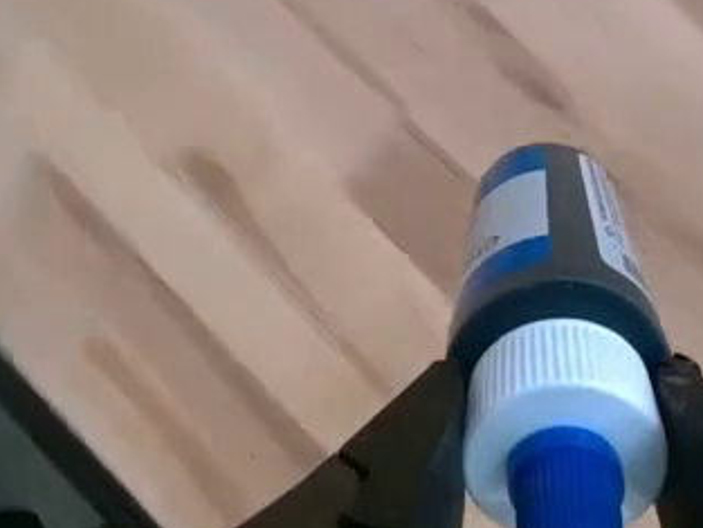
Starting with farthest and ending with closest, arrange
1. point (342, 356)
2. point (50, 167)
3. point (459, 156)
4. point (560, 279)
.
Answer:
point (50, 167)
point (342, 356)
point (459, 156)
point (560, 279)

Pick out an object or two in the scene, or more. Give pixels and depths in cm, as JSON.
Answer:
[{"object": "small food coloring bottle", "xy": [546, 252], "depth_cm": 10.7}]

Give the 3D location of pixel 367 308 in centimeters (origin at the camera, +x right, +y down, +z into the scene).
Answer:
(0.7, 1.7, 28.6)

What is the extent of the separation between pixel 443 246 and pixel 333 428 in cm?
9.0

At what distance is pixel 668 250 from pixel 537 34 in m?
0.09

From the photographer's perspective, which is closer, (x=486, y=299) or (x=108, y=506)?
(x=486, y=299)

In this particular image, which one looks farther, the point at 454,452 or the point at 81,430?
the point at 81,430

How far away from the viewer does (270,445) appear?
1.034 feet

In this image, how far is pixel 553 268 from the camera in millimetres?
102

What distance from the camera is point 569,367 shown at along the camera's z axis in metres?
0.09

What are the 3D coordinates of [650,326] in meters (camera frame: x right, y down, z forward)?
(0.041, 0.009, 0.096)

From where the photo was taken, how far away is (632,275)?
10.6 cm

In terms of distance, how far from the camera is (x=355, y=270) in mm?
286

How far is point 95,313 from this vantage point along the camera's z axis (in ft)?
1.13

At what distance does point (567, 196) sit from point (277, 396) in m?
0.21

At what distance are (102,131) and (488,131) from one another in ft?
0.55

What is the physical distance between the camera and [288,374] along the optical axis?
1.004 ft

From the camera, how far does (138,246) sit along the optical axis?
0.33 metres
